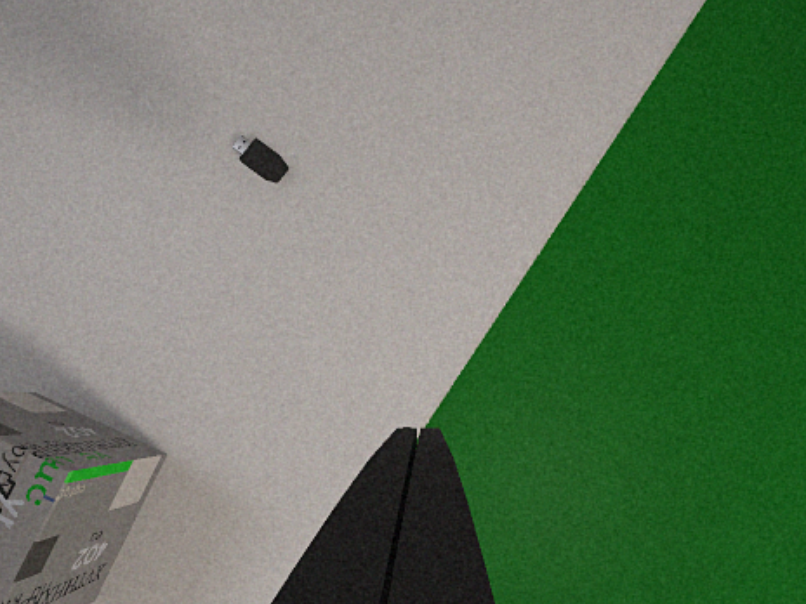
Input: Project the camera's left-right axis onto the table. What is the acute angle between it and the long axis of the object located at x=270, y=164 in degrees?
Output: 37
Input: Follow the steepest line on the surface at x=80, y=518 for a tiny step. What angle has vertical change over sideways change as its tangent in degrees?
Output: 90
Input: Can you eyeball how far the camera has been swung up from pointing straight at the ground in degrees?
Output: 11
